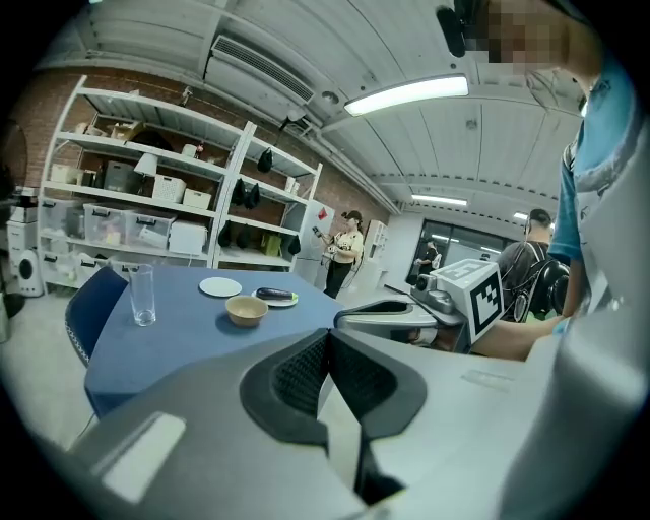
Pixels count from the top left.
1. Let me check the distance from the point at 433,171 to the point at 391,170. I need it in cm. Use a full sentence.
The straight-line distance between the point at 433,171 and the point at 391,170 is 88.3 cm.
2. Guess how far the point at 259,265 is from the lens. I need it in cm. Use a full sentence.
The estimated depth of the point at 259,265 from the camera is 222.8 cm.
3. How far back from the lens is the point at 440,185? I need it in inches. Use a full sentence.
The distance between the lens and the point at 440,185 is 95.6 in.
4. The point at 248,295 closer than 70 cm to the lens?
yes
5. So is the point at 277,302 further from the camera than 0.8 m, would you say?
no
